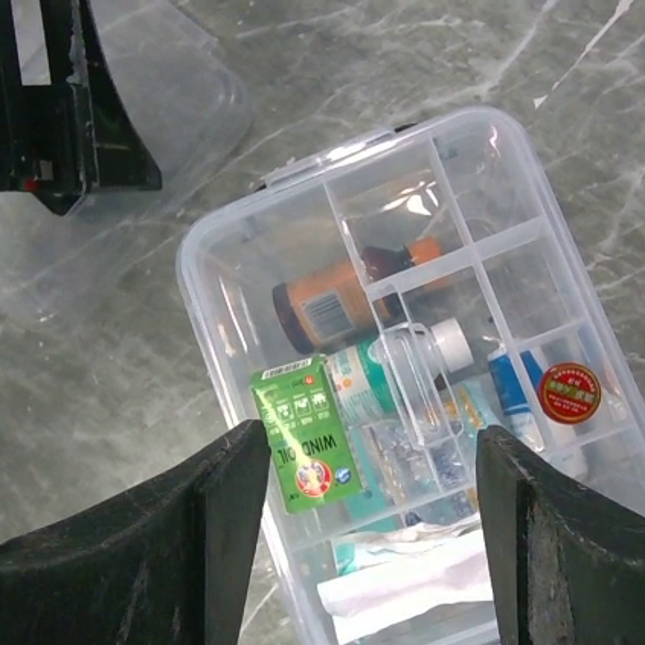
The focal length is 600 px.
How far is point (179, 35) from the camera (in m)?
0.42
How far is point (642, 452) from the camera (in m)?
0.23
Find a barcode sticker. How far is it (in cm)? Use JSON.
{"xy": [325, 311], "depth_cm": 32.9}
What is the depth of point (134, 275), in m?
0.40
